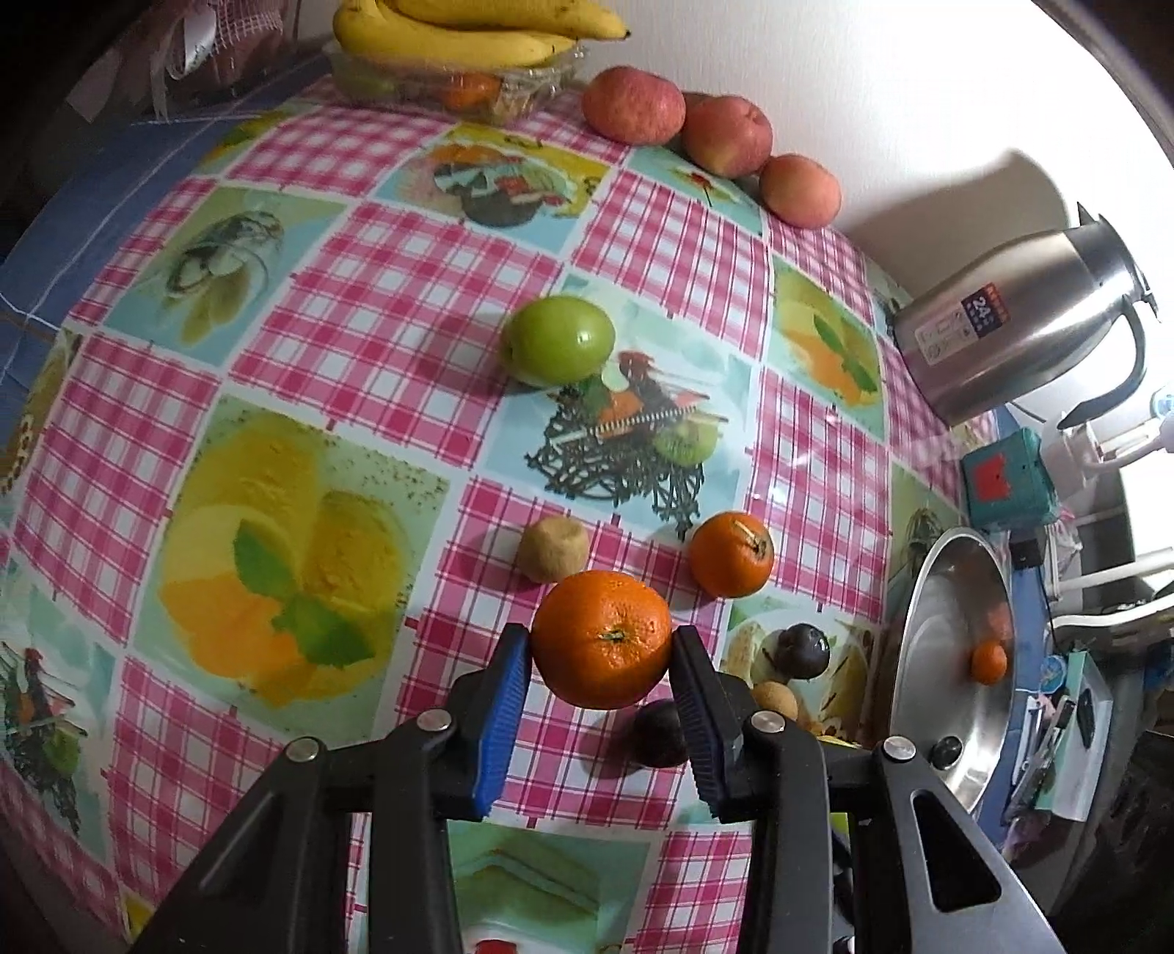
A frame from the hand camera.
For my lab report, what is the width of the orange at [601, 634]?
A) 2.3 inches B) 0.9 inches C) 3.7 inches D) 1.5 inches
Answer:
D)
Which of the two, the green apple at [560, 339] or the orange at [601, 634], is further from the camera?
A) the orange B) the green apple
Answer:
B)
